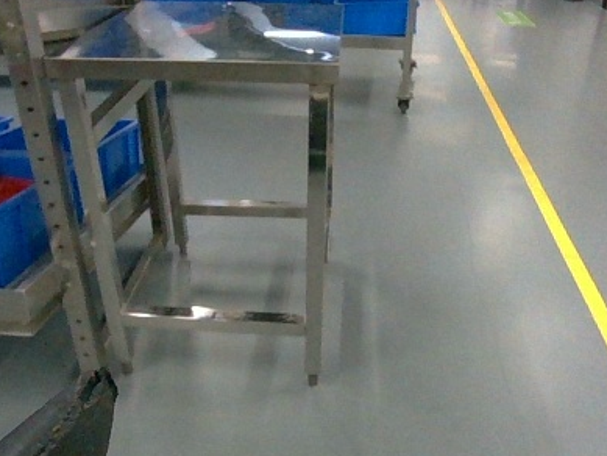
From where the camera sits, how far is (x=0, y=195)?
1.520 meters

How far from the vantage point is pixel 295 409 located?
1.448 meters

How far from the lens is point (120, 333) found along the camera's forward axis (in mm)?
1482

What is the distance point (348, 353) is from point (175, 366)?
0.447m

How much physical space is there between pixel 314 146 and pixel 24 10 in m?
0.559

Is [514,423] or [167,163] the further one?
[167,163]

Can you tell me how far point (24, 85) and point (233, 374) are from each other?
82.1cm

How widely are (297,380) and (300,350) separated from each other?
0.119m

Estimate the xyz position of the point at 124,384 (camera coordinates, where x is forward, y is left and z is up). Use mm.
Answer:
(1521, 441, -386)

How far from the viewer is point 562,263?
2048 mm

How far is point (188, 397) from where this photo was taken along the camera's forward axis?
148.3 cm

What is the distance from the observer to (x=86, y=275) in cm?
138.6

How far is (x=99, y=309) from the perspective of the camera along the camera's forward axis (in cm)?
148.4

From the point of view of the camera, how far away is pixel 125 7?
1638 millimetres

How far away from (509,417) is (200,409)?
0.719 m

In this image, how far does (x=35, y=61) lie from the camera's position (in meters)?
1.131

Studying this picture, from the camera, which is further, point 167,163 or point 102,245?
point 167,163

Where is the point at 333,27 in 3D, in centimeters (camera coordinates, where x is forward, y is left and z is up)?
(141.4, -6.5, 44.6)

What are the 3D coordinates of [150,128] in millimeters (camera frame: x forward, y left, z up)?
(1828, 444, 285)

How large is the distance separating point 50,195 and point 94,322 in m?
0.338
